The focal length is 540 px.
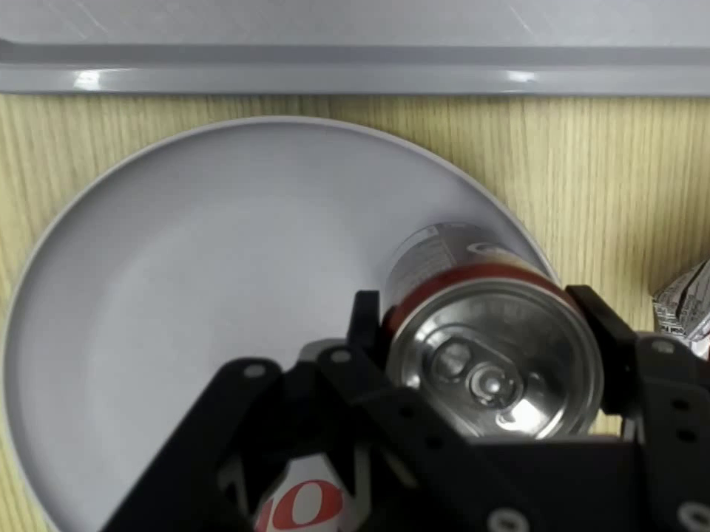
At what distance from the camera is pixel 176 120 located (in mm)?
233

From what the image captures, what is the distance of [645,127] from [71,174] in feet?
0.823

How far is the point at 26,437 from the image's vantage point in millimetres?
259

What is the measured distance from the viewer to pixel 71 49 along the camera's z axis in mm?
222

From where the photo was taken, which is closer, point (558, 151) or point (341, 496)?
point (341, 496)

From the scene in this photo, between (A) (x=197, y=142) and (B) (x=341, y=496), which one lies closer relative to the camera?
(B) (x=341, y=496)

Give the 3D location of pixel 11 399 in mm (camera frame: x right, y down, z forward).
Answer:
(-156, 61, 252)

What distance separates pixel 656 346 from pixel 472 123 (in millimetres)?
137

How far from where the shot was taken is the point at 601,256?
0.799ft

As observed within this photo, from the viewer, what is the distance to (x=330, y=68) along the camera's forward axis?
0.211m

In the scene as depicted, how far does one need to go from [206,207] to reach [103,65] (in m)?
0.067

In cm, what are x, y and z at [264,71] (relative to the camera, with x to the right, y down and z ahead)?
(-3.5, -7.6, 21.1)

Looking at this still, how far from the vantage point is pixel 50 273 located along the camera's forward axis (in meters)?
0.240

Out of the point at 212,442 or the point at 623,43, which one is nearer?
the point at 212,442

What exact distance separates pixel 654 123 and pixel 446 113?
0.295 feet

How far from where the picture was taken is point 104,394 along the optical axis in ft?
0.863

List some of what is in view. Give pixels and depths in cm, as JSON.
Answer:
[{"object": "silver can", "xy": [495, 360], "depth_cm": 14.3}]

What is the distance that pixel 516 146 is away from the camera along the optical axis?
0.232 metres
